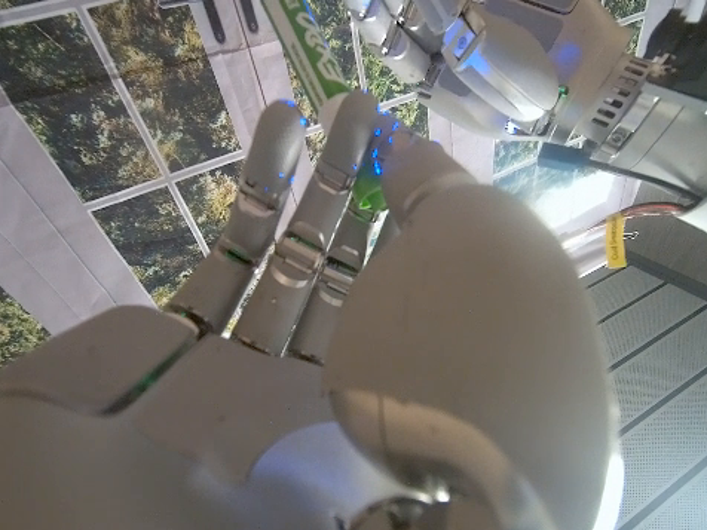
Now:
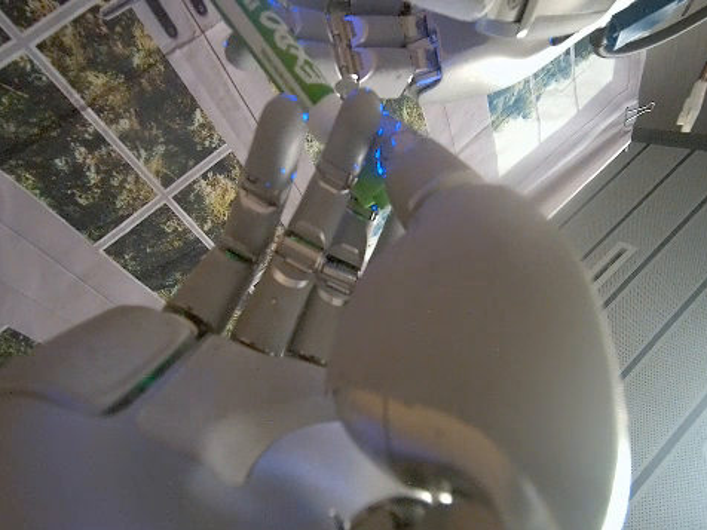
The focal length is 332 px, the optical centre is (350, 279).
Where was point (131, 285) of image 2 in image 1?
[108, 253]
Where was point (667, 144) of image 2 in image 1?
[645, 270]
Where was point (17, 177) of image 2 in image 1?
[28, 118]
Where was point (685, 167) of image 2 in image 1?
[656, 295]
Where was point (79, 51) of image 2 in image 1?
[127, 26]
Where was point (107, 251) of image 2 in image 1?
[95, 214]
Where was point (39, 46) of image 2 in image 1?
[90, 10]
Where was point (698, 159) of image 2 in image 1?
[670, 291]
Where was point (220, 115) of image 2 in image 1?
[243, 122]
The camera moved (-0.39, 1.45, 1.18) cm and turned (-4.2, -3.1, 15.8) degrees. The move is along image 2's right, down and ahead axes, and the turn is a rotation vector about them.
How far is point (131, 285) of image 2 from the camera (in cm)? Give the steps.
In image 1: (108, 253)
Lens distortion: small
Corrected for the turn = (108, 253) rotated by (4.2, 3.1, -15.8) degrees = (133, 292)
Parallax in y = 292 - 285 = 7 px, too small to triangulate
Depth ≈ 51.6 cm
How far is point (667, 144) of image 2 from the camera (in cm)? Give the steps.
In image 1: (645, 270)
Lens distortion: small, but non-square pixels can throw off triangulation
Depth ≈ 180.9 cm
